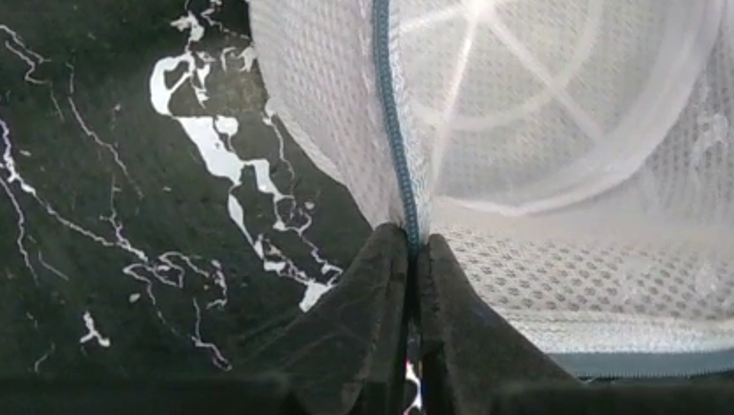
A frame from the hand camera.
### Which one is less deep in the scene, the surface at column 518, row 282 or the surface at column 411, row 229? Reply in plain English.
The closer one is the surface at column 411, row 229.

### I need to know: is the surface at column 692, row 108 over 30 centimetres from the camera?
no

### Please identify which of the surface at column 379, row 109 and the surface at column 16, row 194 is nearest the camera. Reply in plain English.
The surface at column 379, row 109, by the look of it.

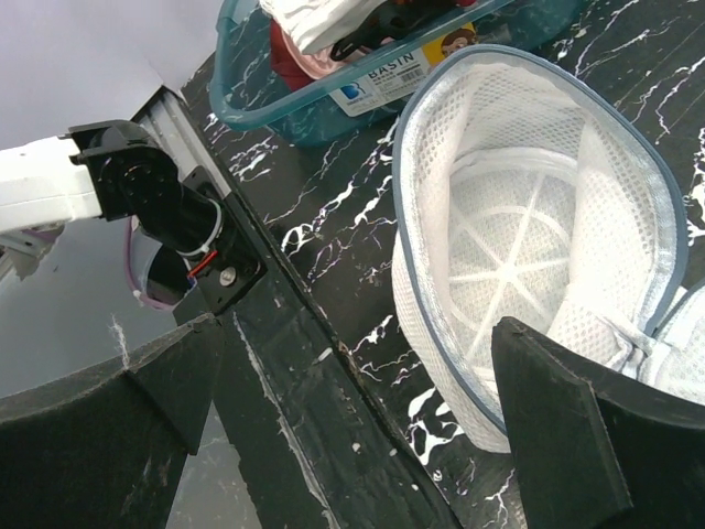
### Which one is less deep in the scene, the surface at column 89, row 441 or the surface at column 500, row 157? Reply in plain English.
The closer one is the surface at column 89, row 441.

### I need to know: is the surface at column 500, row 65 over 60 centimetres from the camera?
no

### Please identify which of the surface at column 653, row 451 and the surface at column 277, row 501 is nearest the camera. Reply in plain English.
The surface at column 653, row 451, by the look of it.

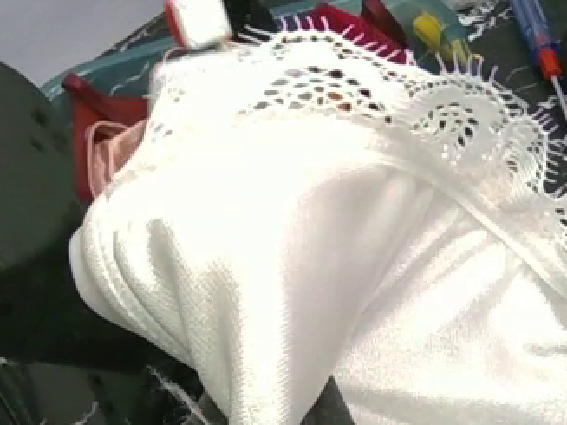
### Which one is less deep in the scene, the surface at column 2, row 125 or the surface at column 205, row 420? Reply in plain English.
The closer one is the surface at column 205, row 420.

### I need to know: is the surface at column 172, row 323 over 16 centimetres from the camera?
no

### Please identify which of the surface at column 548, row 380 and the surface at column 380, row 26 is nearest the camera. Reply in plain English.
The surface at column 548, row 380, by the look of it.

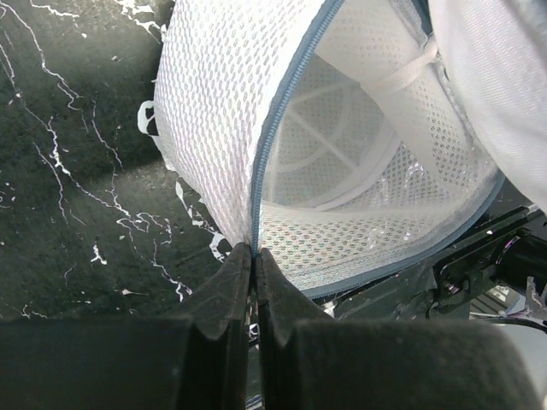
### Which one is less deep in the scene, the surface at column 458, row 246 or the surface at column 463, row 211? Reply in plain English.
The closer one is the surface at column 463, row 211.

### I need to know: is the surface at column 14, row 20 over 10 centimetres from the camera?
yes

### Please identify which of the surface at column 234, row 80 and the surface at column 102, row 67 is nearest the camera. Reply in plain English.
The surface at column 234, row 80, by the look of it.

